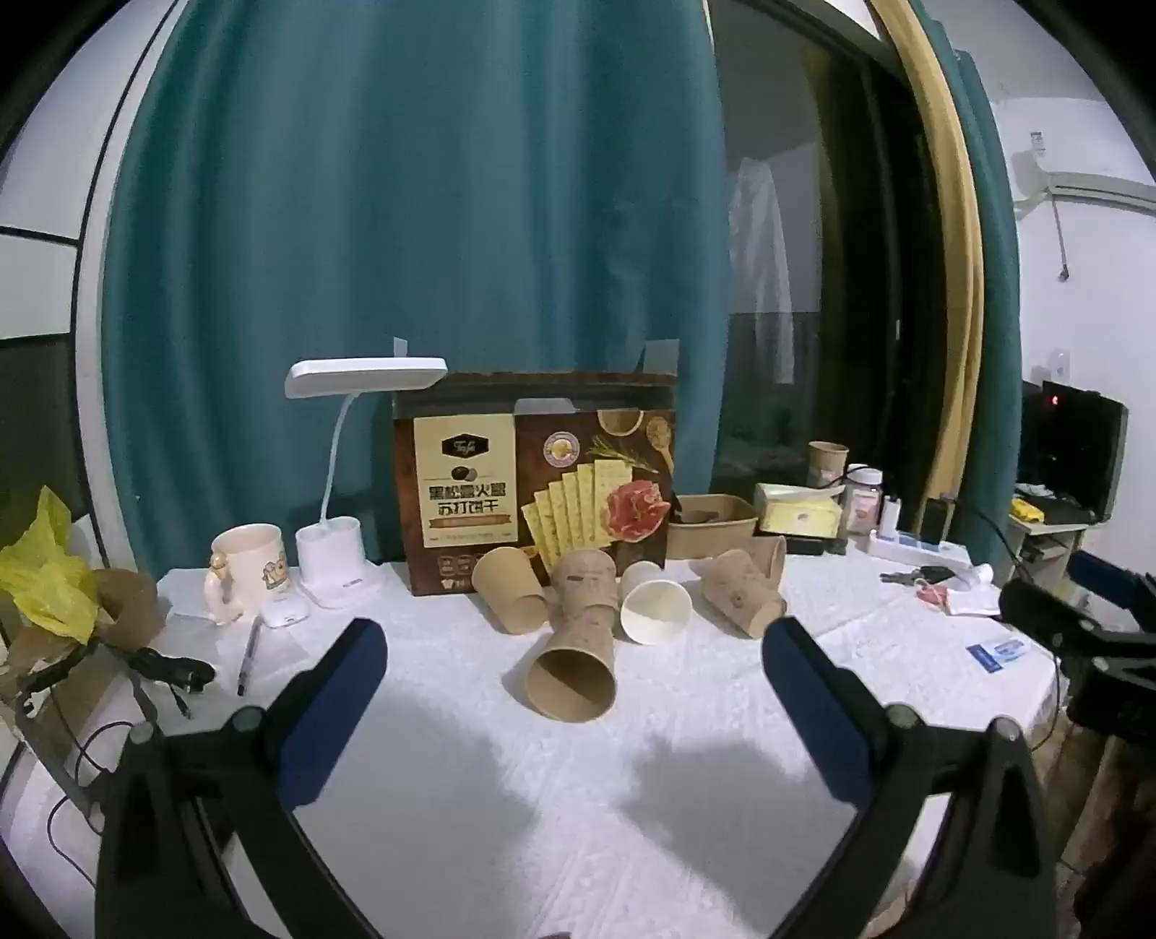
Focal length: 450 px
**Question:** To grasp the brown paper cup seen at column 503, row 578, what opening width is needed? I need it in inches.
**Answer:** The estimated width of the brown paper cup seen at column 503, row 578 is 2.3 inches.

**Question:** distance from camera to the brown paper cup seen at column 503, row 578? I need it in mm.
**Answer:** The camera is separated from the brown paper cup seen at column 503, row 578 by 456 millimetres.

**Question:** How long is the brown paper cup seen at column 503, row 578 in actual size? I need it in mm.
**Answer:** The length of the brown paper cup seen at column 503, row 578 is about 98 millimetres.

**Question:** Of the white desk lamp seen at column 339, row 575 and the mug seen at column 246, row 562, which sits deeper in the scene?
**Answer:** For the white desk lamp seen at column 339, row 575 versus the mug seen at column 246, row 562, the deeper object is the white desk lamp.

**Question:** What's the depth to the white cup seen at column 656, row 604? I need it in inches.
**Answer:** The camera is separated from the white cup seen at column 656, row 604 by 17.0 inches.

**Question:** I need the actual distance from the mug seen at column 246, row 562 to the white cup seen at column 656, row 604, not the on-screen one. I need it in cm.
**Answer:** The real-world distance between the mug seen at column 246, row 562 and the white cup seen at column 656, row 604 is approximately 45.8 centimetres.

